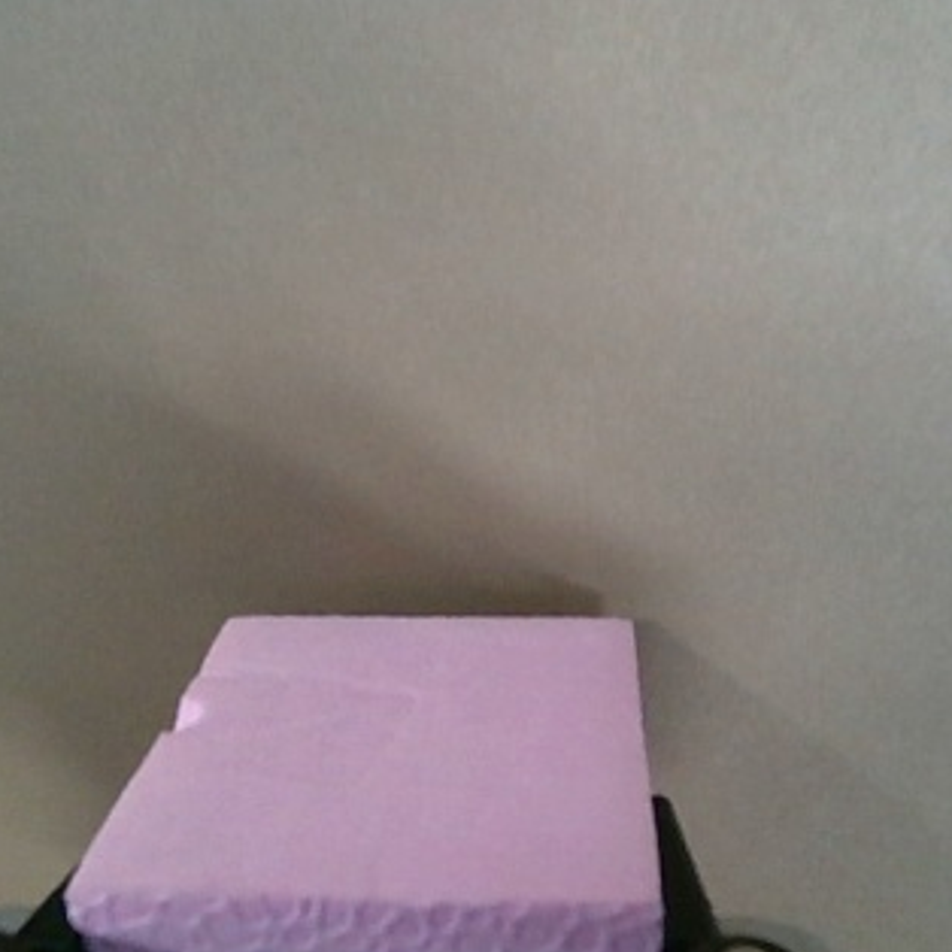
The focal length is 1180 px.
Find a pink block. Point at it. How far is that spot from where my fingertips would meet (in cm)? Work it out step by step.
Where the fingertips would meet: pixel (402, 884), depth ≈ 16.4 cm
Pink block: pixel (368, 889), depth ≈ 11.4 cm
Ahead = object depth − fingertip depth = 11.4 − 16.4 = -5.0 cm
Right of the fingertips ≈ 0.0 cm
Down from the fingertips ≈ -1.8 cm
Total distance = √(ahead² + right² + down²) = √((-5.0)² + 0.0² + (-1.8)²) = 5.3 cm
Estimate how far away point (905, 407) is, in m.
0.158
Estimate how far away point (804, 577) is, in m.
0.167
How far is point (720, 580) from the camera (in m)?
0.169
